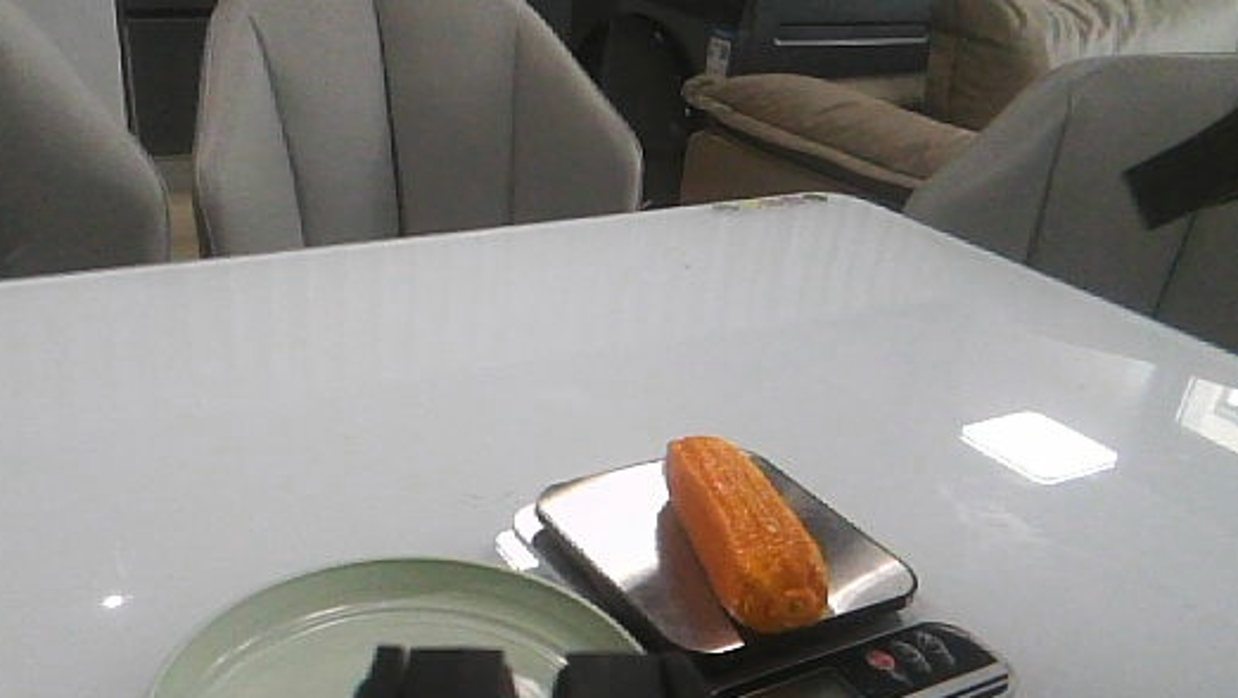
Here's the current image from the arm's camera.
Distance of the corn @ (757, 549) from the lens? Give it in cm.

Estimated at 46.9 centimetres.

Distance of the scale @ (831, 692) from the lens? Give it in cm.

Estimated at 47.7 centimetres.

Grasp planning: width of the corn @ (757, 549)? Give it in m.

Approximately 0.043 metres.

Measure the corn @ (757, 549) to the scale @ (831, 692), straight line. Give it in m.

~0.067 metres

